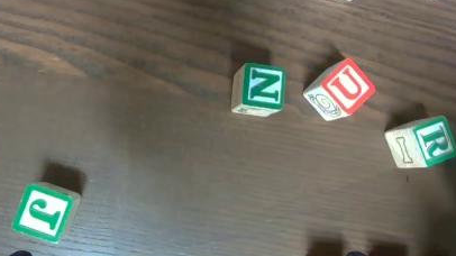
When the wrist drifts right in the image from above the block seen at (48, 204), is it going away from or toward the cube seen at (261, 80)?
Toward
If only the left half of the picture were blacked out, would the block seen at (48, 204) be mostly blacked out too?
Yes
